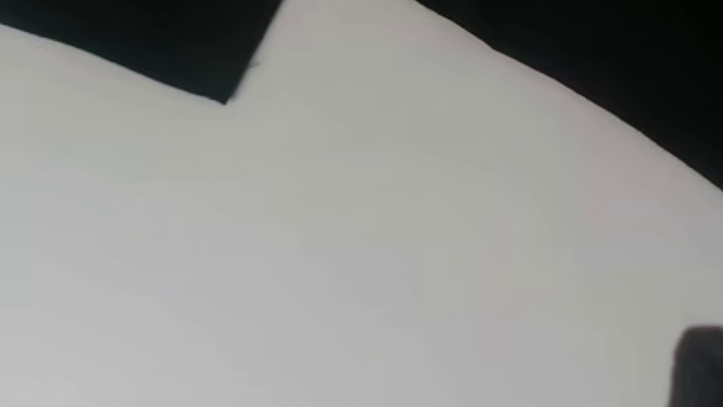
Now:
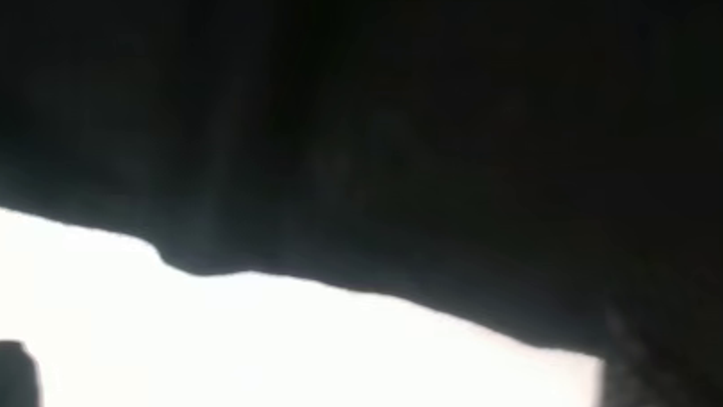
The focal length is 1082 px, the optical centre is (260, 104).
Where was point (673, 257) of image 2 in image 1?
[718, 99]
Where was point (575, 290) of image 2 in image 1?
[656, 101]
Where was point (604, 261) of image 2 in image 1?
[677, 89]
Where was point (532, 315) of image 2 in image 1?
[627, 109]
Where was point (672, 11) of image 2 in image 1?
out of view
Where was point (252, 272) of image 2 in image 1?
[474, 39]
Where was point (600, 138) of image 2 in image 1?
[693, 18]
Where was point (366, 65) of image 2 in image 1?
out of view
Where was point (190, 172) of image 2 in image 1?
out of view
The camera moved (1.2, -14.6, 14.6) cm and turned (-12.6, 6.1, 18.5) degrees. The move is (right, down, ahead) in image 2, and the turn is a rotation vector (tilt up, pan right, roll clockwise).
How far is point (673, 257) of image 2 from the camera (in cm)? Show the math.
In image 1: (718, 99)
Lens distortion: small
Corrected for the turn = (718, 99) rotated by (12.6, -6.1, -18.5) degrees = (541, -263)
Parallax in y = -263 - 257 = -520 px
Pixels from centre = -263 - 104 = -367 px
Depth = (focal length * move down - pixels from centre * move ahead) / parallax = (1082 * (-14.6) - (-367) * 14.6) / (-520) = (-15797.2 - (-5358.2)) / (-520) = -10439 / (-520) = 20.1 cm
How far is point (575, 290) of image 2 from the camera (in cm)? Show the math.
In image 1: (656, 101)
Lens distortion: small
Corrected for the turn = (656, 101) rotated by (12.6, -6.1, -18.5) degrees = (484, -243)
Parallax in y = -243 - 290 = -533 px
Pixels from centre = -243 - 104 = -347 px
Depth = (focal length * move down - pixels from centre * move ahead) / parallax = (1082 * (-14.6) - (-347) * 14.6) / (-533) = (-15797.2 - (-5066.2)) / (-533) = -10731 / (-533) = 20.1 cm
